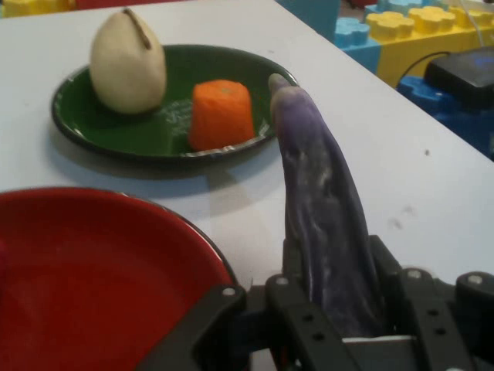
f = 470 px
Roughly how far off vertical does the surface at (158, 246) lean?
35°

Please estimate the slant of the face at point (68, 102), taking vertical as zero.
39°

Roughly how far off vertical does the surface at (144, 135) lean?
88°

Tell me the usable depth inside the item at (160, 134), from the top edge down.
1.2 inches

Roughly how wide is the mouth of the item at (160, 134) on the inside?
8.3 inches

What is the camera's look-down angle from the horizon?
37°

